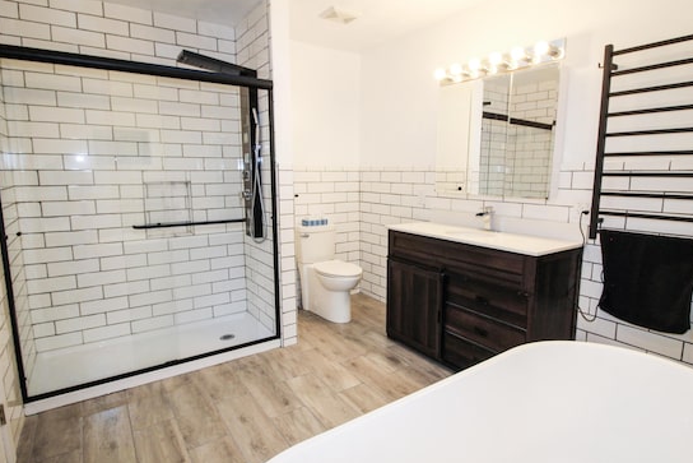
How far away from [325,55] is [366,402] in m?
3.01

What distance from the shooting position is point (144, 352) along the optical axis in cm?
273

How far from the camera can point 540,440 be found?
5.04ft

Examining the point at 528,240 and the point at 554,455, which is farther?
the point at 528,240

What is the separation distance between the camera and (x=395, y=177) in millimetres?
3673

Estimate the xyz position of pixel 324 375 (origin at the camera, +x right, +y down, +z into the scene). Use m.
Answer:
(-0.14, 0.93, 2.58)

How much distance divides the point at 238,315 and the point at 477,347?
79.4 inches

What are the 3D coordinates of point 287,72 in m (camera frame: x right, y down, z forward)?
(-0.40, -1.08, 2.80)

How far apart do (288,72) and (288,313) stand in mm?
1706

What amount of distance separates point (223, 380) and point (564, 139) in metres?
2.55

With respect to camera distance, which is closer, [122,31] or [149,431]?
[149,431]

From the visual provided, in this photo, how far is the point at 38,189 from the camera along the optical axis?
270 cm

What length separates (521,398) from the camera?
5.08 ft

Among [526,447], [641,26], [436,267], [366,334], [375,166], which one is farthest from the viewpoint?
[375,166]

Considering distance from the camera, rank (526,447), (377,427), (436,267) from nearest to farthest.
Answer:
(377,427) < (526,447) < (436,267)

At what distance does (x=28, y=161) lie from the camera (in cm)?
266

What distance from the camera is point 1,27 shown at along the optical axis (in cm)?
257

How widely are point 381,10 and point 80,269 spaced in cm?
276

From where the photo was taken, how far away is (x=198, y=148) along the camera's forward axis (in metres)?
3.20

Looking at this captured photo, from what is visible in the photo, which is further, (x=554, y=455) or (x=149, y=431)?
(x=149, y=431)

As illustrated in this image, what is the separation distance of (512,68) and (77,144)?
9.56 ft

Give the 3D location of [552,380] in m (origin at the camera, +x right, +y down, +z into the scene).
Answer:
(0.85, 0.61, 1.60)

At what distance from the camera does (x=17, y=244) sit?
8.30ft
